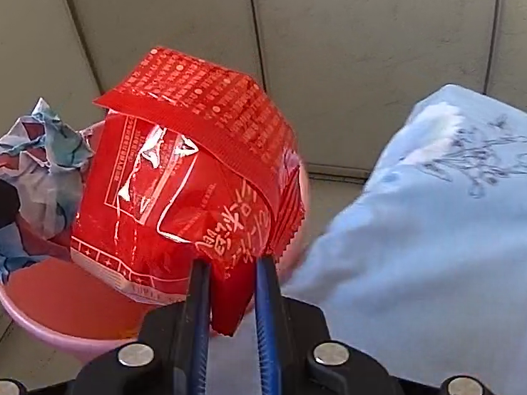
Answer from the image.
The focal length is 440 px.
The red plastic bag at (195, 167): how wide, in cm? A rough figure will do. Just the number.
8
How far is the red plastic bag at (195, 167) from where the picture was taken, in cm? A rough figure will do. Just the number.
13
